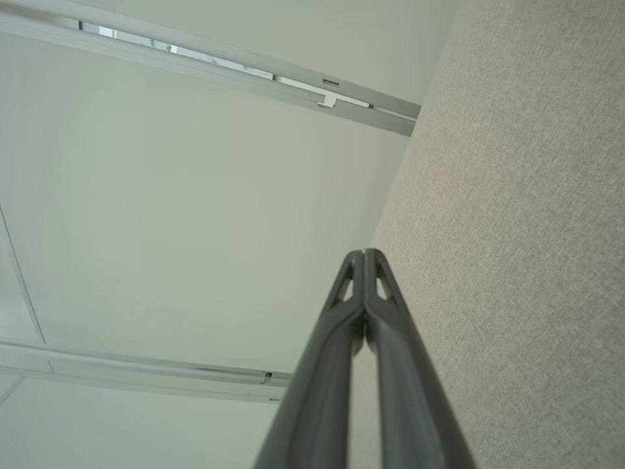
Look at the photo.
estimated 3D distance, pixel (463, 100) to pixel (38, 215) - 1036 mm
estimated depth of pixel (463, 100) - 286 mm
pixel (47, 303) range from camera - 1021 mm
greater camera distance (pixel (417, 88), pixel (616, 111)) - pixel (417, 88)
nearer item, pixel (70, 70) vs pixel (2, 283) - pixel (70, 70)
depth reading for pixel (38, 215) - 886 mm
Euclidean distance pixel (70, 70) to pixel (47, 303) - 682 mm
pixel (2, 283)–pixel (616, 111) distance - 1312 mm
